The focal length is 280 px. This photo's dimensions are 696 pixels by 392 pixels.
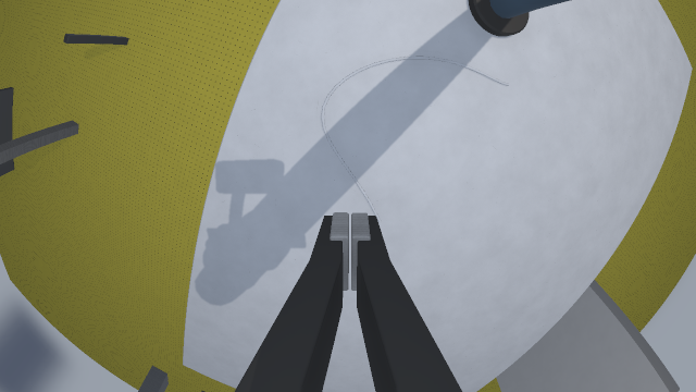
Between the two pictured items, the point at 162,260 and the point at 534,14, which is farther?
the point at 162,260

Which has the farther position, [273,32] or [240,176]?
[240,176]

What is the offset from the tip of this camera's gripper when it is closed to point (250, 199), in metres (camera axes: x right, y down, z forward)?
(-0.149, -0.012, 0.290)

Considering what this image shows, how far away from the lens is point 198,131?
3.687ft

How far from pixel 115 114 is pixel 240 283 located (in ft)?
4.45

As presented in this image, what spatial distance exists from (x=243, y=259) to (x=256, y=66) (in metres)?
0.31

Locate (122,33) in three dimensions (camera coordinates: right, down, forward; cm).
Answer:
(-115.9, -83.5, 91.2)

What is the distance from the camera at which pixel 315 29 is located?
0.31m

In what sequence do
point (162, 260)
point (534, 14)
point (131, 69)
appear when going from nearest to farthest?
point (534, 14) → point (131, 69) → point (162, 260)

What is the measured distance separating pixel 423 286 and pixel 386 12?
43.5 cm

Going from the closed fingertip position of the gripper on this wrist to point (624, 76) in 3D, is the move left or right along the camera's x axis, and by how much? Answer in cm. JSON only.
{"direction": "right", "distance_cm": 51.1}

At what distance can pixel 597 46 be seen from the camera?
0.926 ft

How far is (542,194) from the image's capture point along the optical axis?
38.8cm

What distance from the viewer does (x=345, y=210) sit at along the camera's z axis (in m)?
0.41

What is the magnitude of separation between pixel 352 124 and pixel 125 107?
1.41 metres

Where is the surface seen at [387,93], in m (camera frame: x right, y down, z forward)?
(0.052, -0.133, 0.341)

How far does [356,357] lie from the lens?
547 millimetres

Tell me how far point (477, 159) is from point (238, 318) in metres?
0.54

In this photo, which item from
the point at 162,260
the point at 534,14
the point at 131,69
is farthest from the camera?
the point at 162,260

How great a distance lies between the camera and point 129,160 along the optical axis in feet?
3.87

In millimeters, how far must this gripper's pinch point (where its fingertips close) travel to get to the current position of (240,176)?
323

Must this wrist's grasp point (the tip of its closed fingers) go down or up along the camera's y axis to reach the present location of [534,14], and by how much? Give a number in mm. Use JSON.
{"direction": "up", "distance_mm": 283}

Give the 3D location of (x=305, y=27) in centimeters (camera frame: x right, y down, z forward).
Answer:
(-5.5, -21.6, 30.9)

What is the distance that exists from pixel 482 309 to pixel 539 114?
0.38 metres

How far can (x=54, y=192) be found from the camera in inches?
50.18

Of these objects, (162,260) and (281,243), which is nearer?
(281,243)

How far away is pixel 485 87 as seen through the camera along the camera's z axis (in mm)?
331
